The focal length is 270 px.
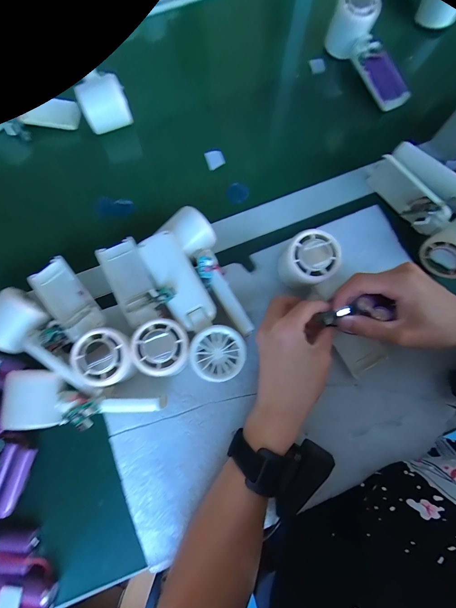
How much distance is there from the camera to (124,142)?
43.9 centimetres

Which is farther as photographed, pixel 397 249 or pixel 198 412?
pixel 397 249

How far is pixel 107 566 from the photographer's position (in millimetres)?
264

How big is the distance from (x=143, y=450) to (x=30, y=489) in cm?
13.2

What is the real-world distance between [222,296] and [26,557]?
33.1cm

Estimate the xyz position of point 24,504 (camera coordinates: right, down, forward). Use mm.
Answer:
(-219, 215, 269)

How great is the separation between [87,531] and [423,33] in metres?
0.849

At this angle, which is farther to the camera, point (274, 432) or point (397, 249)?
point (397, 249)

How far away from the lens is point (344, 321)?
28.1 centimetres

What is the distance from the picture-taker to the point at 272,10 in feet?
1.893

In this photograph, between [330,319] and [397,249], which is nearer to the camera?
[330,319]

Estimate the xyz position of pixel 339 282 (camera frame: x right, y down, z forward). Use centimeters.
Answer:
(13.7, -2.5, 34.7)

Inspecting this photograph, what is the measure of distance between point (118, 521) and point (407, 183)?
1.680 feet

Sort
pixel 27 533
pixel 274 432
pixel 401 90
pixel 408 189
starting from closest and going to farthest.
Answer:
1. pixel 274 432
2. pixel 27 533
3. pixel 408 189
4. pixel 401 90

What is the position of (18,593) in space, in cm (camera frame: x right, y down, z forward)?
(-20.4, 28.1, 23.7)

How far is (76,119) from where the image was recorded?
0.398 m

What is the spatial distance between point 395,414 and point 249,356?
16.9 cm

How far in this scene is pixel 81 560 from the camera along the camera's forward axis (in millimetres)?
265

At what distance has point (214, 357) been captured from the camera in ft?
0.862

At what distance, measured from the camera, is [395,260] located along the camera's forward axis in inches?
13.21

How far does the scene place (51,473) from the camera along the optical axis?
28.2 centimetres

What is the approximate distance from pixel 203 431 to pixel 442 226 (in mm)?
362

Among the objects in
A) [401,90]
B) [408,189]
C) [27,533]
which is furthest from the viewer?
[401,90]
